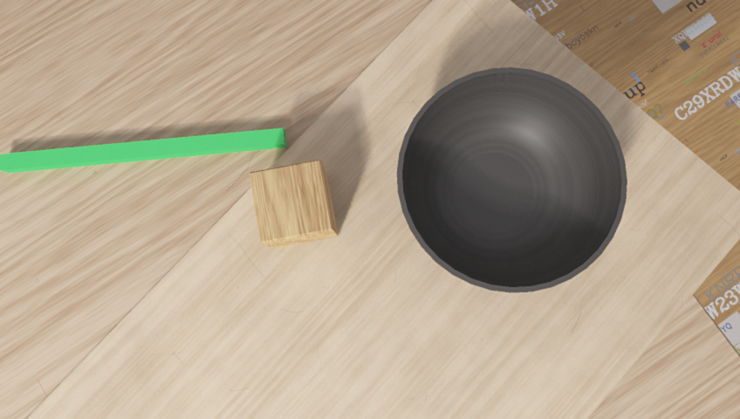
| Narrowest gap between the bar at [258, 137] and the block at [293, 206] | 22 mm |
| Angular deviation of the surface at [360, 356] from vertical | 90 degrees |
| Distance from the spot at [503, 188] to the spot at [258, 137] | 157 mm |
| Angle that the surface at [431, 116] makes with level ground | 73 degrees |
